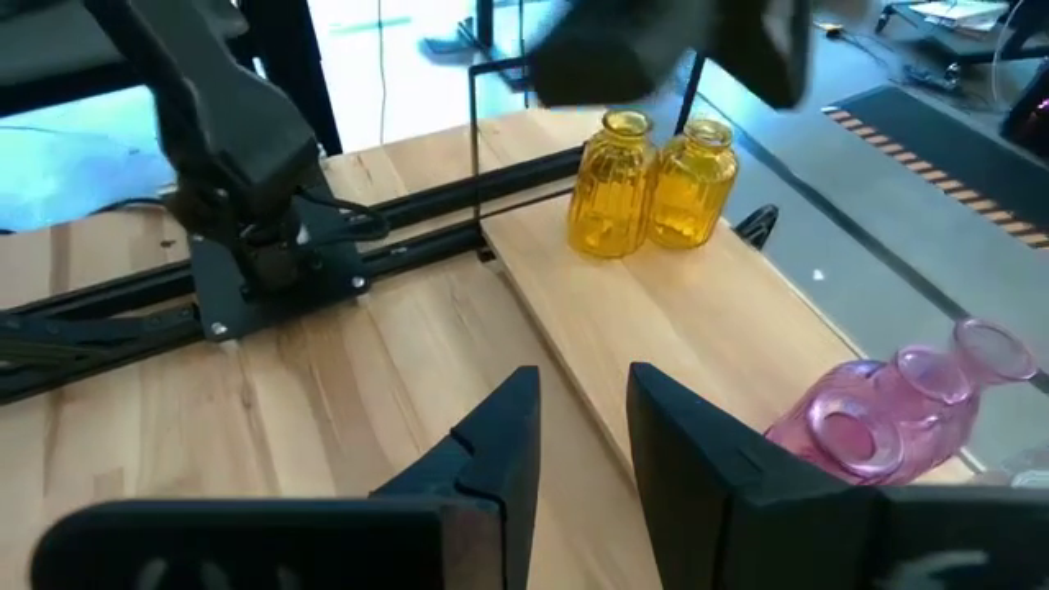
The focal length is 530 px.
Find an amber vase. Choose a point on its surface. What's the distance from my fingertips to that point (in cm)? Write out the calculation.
Where the fingertips would meet: at (586, 385), depth ≈ 10.9 cm
Amber vase: at (610, 197), depth ≈ 39.0 cm
Ahead = object depth - fingertip depth = 39.0 - 10.9 = 28.1 cm
Right of the fingertips ≈ 4.5 cm
Down from the fingertips ≈ -9.0 cm
Distance = √(ahead² + right² + down²) = √(28.1² + 4.5² + (-9.0)²) = 29.8 cm
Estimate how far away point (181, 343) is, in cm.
40.5
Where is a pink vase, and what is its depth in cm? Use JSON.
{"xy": [879, 423], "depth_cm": 19.9}
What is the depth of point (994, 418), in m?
1.387
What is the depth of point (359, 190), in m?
0.529
